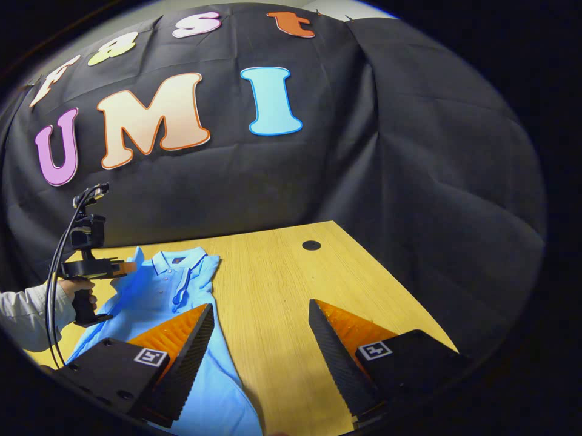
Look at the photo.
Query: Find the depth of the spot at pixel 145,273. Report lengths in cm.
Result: It's about 38.2 centimeters away.
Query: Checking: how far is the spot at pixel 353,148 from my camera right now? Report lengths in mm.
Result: 644 millimeters from the camera.
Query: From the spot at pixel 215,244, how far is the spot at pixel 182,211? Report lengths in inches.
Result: ~6.3 inches
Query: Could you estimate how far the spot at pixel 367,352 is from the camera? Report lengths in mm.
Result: About 66 millimeters from the camera.
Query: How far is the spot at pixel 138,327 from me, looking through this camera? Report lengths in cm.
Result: Maybe 22.5 centimeters.
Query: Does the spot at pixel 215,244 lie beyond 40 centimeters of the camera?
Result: Yep
